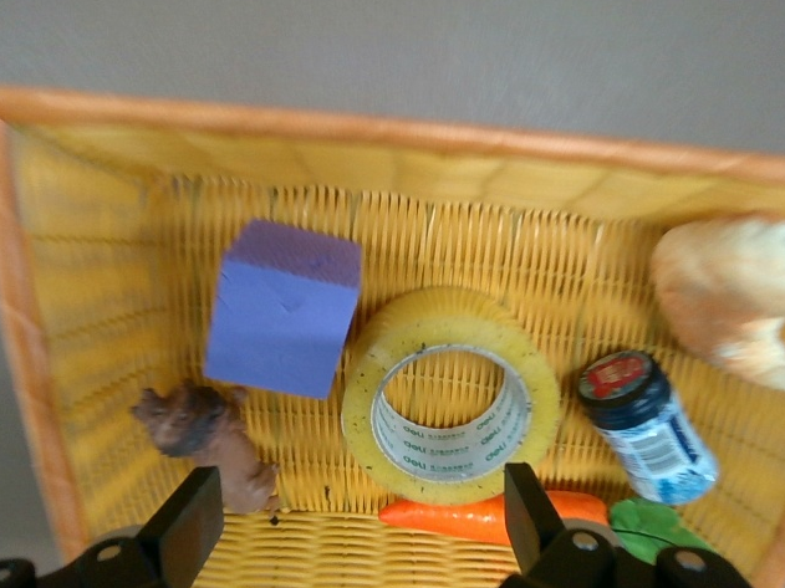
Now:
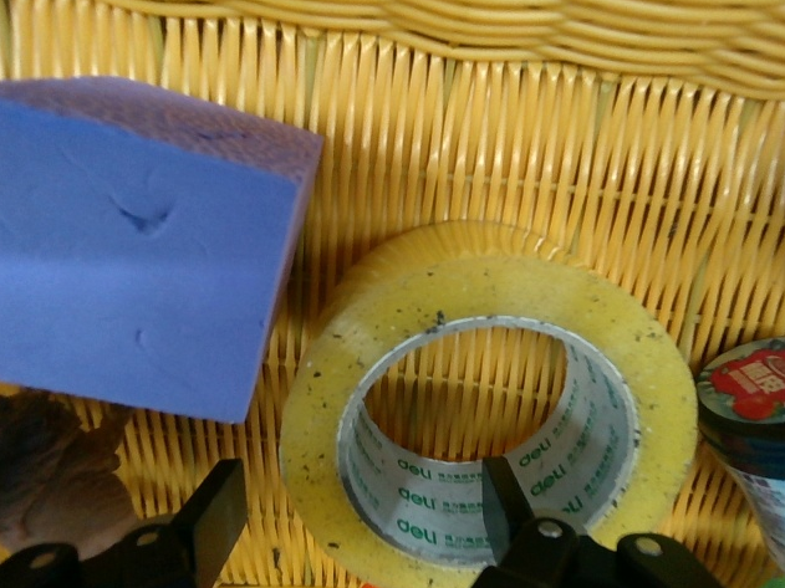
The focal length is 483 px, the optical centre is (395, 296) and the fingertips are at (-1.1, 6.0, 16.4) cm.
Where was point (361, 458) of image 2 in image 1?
[383, 422]
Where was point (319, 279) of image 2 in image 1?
[356, 320]
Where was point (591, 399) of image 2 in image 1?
[512, 388]
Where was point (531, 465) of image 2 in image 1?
[483, 428]
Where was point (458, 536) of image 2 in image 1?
[438, 466]
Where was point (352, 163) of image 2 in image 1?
[376, 257]
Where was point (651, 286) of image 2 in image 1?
[552, 322]
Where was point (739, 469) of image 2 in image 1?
[598, 427]
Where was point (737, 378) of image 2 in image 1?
[599, 375]
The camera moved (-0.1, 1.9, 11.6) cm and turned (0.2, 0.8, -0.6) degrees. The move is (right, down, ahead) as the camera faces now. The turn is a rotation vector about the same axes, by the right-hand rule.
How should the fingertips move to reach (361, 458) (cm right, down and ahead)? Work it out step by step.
In image 1: (383, 422)
Lens distortion: small, but the point shifts too little to triangulate reliably
Depth ≈ 15.2 cm
Right of the camera = (x - centre x) · depth / focal length = (361 - 395) · 15.2 / 483 = -1.1 cm
Down from the camera = (y - centre y) · depth / focal length = (458 - 296) · 15.2 / 483 = 5.1 cm
From the fingertips = (right, down, depth) - fingertips = (-1.1, 5.1, 15.2) - (-1.1, 6.0, 16.4) = (0.0, -0.9, -1.2) cm
Between the fingers? yes
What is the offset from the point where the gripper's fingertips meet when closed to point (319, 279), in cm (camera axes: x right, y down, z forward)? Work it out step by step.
In image 1: (356, 320)
Lens distortion: small
Without the rotation = (356, 320) rotated by (-0.2, -0.8, 0.6) degrees = (349, 321)
Parallax in y = 321 - 279 = 42 px
Pixels from centre = 321 - 296 = 25 px
Depth = (focal length · move down - pixels from centre · move ahead) / parallax = (483 · 1.9 - 25 · 11.6) / 42 = (917.7 - 290) / 42 = 627.7 / 42 = 14.9 cm
Right of the camera = (x - centre x) · depth / focal length = (319 - 395) · 14.9 / 483 = -2.3 cm
Down from the camera = (y - centre y) · depth / focal length = (279 - 296) · 14.9 / 483 = -0.5 cm
From the fingertips = (right, down, depth) - fingertips = (-2.3, -0.5, 14.9) - (-1.1, 6.0, 16.4) = (-1.2, -6.5, -1.5) cm
Between the fingers? no
